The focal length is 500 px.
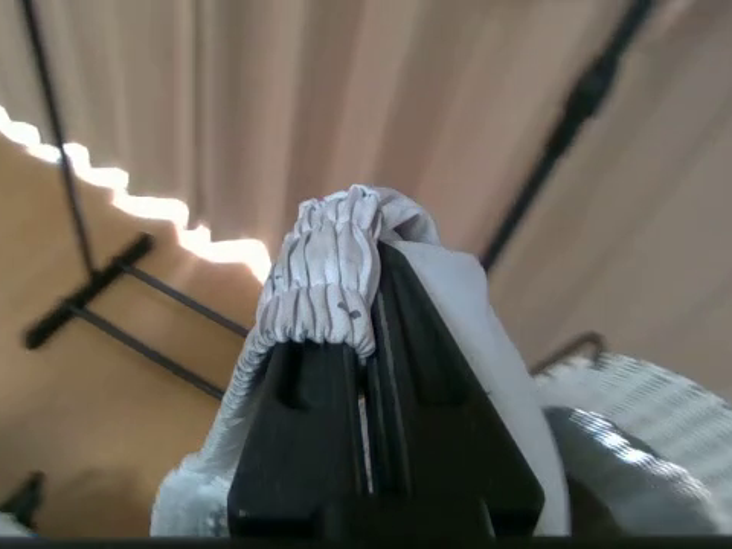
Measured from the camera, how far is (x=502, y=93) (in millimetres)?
779

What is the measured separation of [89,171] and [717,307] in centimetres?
136.3

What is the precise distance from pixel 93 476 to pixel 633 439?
87.4 cm

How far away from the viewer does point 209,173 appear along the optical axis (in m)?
1.03

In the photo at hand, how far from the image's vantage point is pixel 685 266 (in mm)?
892

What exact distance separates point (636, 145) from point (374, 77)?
16.28 inches

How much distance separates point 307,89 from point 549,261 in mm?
546

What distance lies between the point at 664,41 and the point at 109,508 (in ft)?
3.52

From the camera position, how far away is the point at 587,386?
0.72 metres

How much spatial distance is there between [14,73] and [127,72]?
0.34 metres

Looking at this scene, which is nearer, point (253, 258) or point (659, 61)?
point (659, 61)

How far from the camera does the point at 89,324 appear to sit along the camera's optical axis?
0.96m

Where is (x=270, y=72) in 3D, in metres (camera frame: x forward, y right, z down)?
(0.850, -0.168, -0.354)

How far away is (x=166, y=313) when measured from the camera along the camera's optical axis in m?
1.02

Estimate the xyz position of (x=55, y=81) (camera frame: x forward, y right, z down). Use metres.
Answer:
(0.992, -0.667, -0.416)

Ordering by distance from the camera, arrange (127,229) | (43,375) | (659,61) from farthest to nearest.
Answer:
(127,229) → (43,375) → (659,61)

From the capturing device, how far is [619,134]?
2.546ft

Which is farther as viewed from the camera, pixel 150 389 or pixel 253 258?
pixel 253 258

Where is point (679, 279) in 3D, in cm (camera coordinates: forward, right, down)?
(91.5, 54.1, 0.9)

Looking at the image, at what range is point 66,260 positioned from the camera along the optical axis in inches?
40.97

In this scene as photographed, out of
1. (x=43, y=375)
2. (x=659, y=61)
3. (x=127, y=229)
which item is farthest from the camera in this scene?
(x=127, y=229)

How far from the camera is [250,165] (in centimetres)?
101.2

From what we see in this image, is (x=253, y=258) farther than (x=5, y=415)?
Yes
